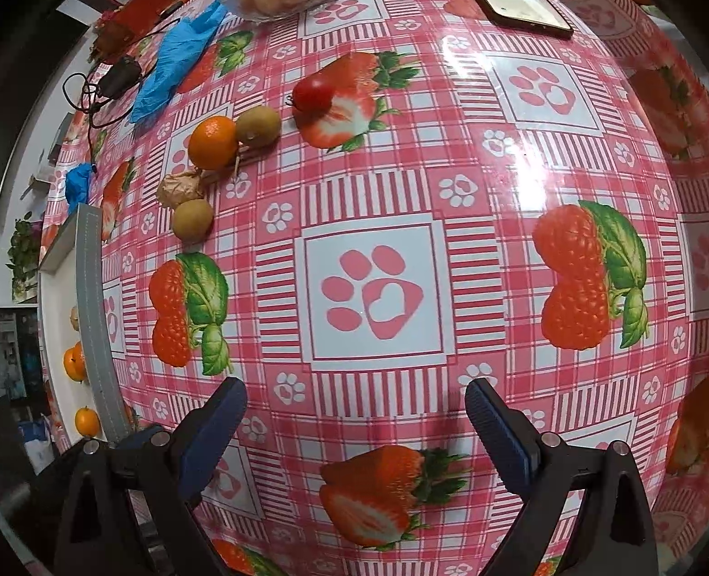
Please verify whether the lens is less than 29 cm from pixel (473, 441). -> Yep
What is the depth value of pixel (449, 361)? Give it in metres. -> 0.126
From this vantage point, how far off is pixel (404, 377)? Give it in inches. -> 5.1
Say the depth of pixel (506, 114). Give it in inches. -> 4.9
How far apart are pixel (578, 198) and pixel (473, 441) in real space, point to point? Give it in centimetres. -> 14.2
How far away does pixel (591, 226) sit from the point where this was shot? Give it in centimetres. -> 11.0
